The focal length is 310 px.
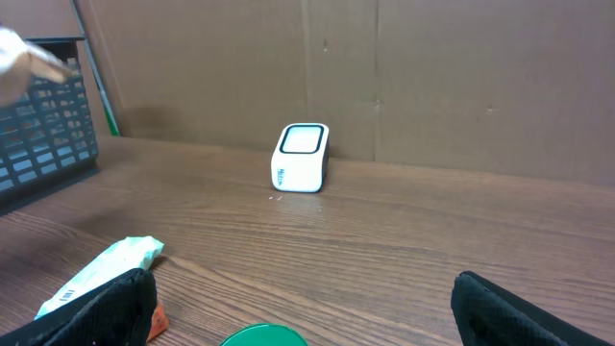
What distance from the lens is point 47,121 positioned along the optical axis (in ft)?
1.88

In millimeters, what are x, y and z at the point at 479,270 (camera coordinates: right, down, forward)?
(197, 111, 348)

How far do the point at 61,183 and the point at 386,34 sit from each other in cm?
69.3

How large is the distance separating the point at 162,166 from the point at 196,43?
296 millimetres

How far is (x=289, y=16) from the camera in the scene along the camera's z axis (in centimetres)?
60.1

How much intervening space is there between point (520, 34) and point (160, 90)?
807mm

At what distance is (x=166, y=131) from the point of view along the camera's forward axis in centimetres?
89.8

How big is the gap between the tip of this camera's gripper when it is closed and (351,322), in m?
0.24

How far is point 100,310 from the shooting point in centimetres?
7.1

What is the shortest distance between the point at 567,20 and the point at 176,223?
64.3 cm

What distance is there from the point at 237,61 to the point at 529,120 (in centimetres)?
57.5

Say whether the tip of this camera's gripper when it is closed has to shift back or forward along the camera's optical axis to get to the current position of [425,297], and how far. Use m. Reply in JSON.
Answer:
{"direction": "forward", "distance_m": 0.224}

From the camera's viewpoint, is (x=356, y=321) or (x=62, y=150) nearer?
(x=356, y=321)

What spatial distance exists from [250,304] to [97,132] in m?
0.95

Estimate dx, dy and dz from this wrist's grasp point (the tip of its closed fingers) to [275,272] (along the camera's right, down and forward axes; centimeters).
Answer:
(-3.5, 8.4, 27.4)

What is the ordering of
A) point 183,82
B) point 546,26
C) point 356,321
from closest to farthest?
point 356,321
point 546,26
point 183,82

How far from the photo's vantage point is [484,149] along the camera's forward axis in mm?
550

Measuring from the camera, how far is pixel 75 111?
0.62 metres

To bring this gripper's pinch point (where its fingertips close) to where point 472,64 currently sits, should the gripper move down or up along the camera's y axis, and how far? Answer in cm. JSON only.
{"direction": "up", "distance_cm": 21.0}

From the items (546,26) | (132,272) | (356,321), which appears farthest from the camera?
(546,26)

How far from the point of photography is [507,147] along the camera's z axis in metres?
0.53

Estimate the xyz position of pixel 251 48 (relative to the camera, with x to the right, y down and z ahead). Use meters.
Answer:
(-0.115, -0.265, 0.667)

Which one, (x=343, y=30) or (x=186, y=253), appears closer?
(x=186, y=253)

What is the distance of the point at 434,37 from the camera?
51.2 cm

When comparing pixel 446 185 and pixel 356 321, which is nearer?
pixel 356 321

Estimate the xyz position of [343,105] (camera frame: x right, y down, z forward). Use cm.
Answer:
(7.8, -13.4, 63.0)

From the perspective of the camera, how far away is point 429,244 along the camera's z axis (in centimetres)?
39.5
